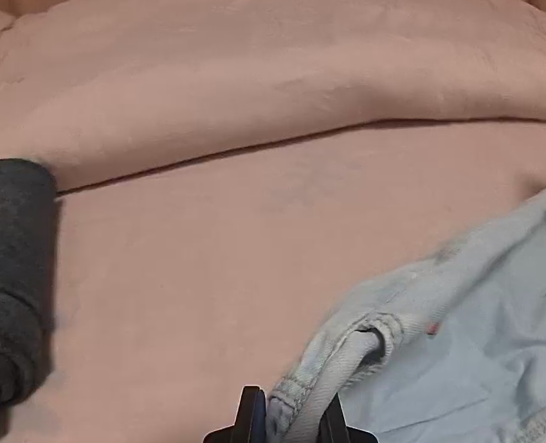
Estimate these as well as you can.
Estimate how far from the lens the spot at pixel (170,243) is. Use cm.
31.3
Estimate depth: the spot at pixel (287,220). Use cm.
32.7
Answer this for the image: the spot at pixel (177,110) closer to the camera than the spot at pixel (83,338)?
No
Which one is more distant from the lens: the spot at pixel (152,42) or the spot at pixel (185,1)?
spot at pixel (185,1)
